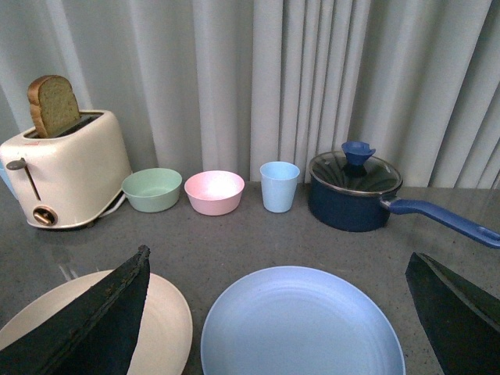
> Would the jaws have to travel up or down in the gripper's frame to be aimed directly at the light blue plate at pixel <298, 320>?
Down
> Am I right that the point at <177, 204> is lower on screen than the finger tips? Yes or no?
No
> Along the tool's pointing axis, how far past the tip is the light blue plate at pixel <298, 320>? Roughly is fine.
About 0.19 metres
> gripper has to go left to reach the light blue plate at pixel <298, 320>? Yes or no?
No
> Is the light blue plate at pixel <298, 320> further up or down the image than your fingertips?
Down
